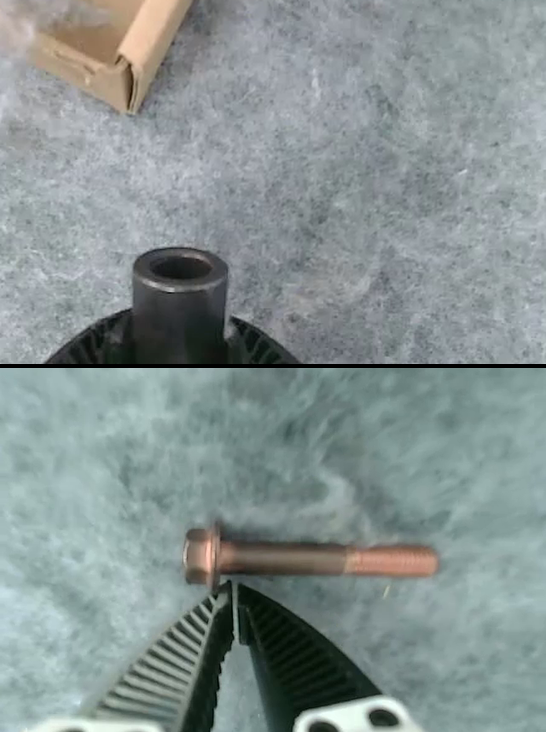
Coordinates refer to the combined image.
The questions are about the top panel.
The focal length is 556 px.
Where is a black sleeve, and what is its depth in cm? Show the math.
Pixel: (176, 315)
Opposite edges: (133, 341), (226, 343)
Span in pixels = sqrt((226 - 133)**2 + (343 - 341)**2) = 93 px
Real span ~ 2.0 cm
Distance = focal length * real span / span in pixels = 556 * 2.0 / 93 = 12.0 cm
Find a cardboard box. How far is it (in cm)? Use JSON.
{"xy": [133, 67], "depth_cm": 11.3}
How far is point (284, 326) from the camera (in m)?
0.15
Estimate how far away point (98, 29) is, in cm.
15.0
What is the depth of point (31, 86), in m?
0.15
